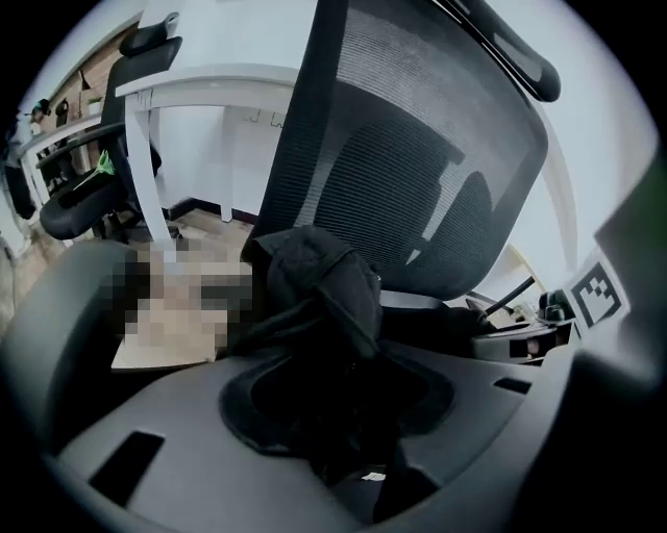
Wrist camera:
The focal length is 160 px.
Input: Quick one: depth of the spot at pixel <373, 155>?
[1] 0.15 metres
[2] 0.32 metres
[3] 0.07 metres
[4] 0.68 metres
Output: [1]
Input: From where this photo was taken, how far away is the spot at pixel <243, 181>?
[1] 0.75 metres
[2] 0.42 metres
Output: [1]
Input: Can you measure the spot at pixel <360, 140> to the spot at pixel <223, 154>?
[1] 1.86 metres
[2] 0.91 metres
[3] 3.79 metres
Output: [2]
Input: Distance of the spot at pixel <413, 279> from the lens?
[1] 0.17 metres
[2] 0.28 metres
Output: [2]
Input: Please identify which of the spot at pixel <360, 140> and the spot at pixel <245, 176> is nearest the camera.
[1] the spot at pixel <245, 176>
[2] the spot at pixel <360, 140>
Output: [2]
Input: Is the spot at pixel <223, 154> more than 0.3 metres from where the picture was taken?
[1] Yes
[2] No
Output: [1]
